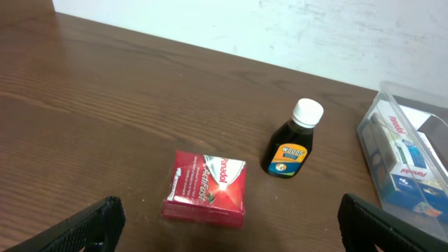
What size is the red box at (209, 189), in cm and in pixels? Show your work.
True size ~ 7.6 cm
Endpoints: (171, 184), (243, 194)
Size in pixels = sqrt((243 - 171)**2 + (194 - 184)**2) = 73 px
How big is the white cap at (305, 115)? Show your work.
True size ~ 3.1 cm
Endpoints: (301, 125), (313, 101)
Size in pixels = sqrt((313 - 301)**2 + (125 - 101)**2) = 27 px
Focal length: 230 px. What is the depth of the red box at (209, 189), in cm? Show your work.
Depth = focal length * true size / size in pixels = 230 * 7.6 / 73 = 23.9 cm
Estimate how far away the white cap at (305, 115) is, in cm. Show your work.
Depth = focal length * true size / size in pixels = 230 * 3.1 / 27 = 26.4 cm
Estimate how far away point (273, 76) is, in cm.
54.4
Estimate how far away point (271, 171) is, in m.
0.307
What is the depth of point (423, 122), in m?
0.369
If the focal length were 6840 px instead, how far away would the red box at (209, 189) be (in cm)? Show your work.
Depth = focal length * true size / size in pixels = 6840 * 7.6 / 73 = 712.1 cm
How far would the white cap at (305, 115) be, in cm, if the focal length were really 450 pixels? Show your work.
Depth = focal length * true size / size in pixels = 450 * 3.1 / 27 = 51.7 cm
